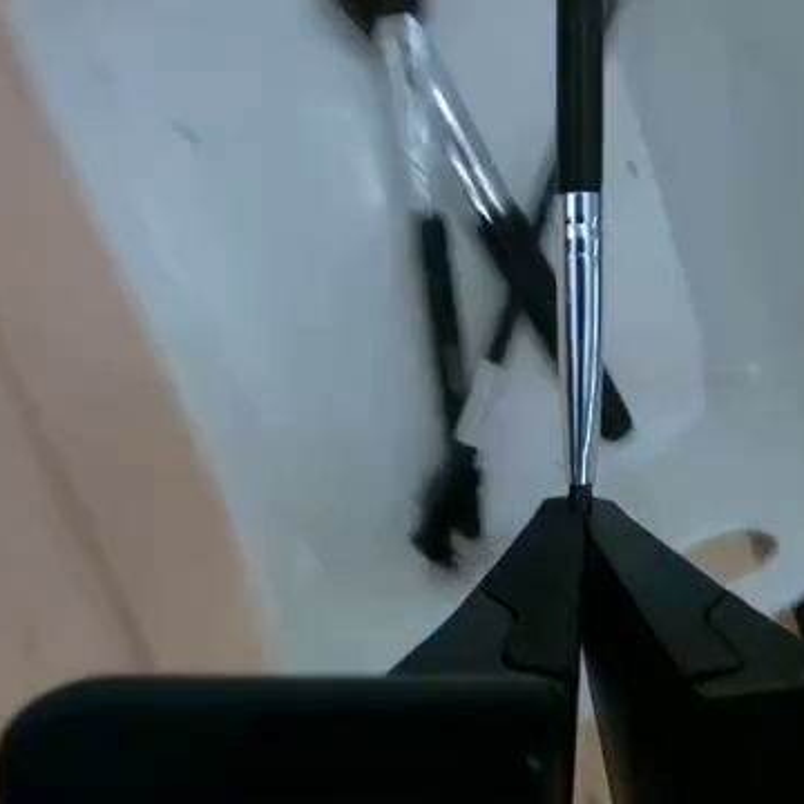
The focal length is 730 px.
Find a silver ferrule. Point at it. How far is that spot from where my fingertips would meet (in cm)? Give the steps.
Where the fingertips would meet: at (582, 528), depth: about 10.9 cm
Silver ferrule: at (579, 289), depth: about 10.3 cm
Forward = object depth - fingertip depth = 10.3 - 10.9 = -0.6 cm
Right of the fingertips: about -0.1 cm
Down from the fingertips: about -3.5 cm
Total distance = sqrt(forward^2 + right^2 + down^2) = sqrt((-0.6)^2 + (-0.1)^2 + (-3.5)^2) = 3.6 cm
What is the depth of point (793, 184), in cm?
15.6
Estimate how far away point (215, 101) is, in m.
0.167
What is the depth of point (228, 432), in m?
0.177
